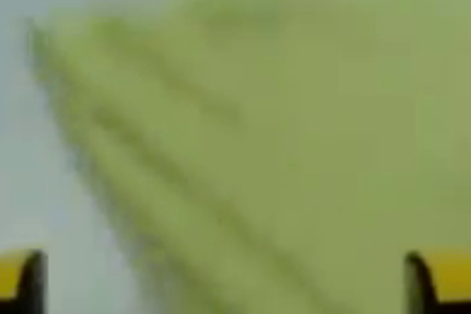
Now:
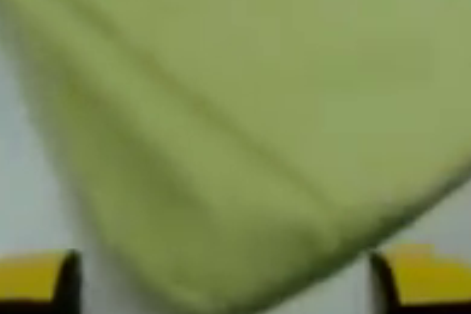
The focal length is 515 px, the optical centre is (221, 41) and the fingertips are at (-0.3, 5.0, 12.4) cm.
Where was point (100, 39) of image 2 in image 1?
[180, 195]
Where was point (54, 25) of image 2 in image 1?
[137, 186]
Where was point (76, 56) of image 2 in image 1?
[158, 219]
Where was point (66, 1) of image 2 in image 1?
[144, 153]
